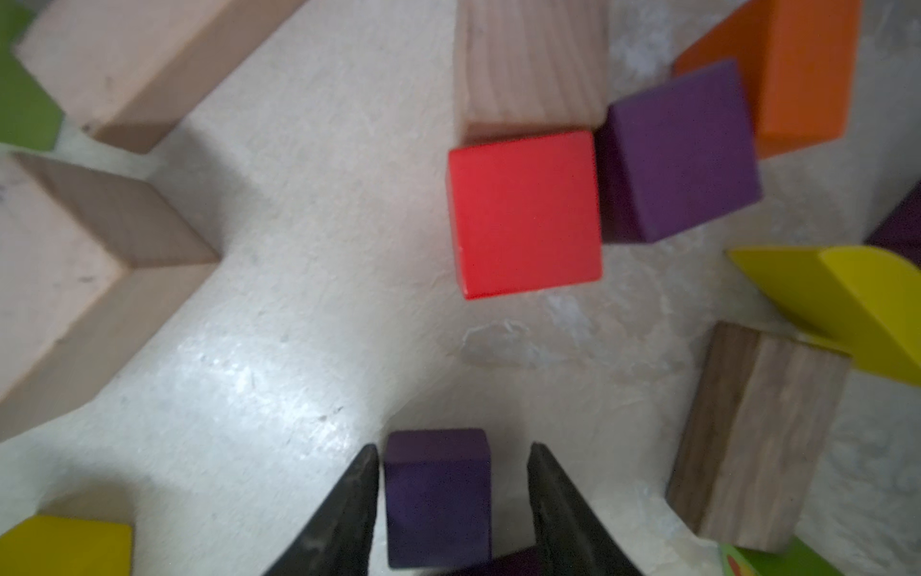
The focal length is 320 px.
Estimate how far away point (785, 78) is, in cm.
6.9
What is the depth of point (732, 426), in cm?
9.3
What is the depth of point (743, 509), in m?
0.10
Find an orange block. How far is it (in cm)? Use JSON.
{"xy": [797, 75], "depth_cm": 6.9}
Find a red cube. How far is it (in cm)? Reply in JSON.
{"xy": [524, 214], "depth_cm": 6.8}
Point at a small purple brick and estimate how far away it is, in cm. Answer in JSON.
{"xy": [435, 493], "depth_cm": 8.7}
